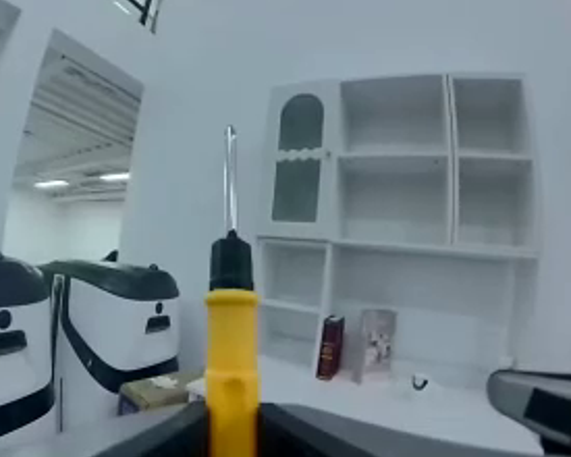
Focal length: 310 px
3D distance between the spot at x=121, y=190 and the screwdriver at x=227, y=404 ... 18.9 feet.
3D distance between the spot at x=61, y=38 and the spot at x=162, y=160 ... 3.4 feet.
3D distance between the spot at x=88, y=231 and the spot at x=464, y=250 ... 20.7 feet.
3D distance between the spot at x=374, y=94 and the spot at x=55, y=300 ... 5.3 feet.
